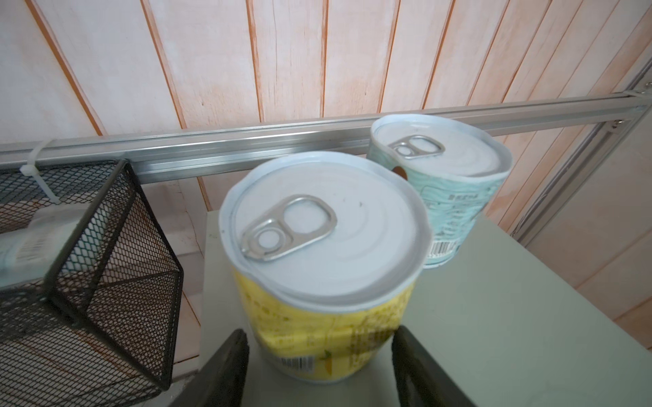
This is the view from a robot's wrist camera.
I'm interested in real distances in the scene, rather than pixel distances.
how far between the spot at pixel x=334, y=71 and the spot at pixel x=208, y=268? roughly 8.4 inches
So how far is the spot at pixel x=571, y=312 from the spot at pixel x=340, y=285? roughly 6.0 inches
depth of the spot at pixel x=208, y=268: roughly 5.4 inches
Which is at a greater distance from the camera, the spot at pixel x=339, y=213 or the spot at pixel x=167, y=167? the spot at pixel x=167, y=167
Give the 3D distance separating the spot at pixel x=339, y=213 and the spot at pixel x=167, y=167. roughly 6.9 inches
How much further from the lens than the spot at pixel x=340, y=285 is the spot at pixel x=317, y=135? roughly 6.2 inches
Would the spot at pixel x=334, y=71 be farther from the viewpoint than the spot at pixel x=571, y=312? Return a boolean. true
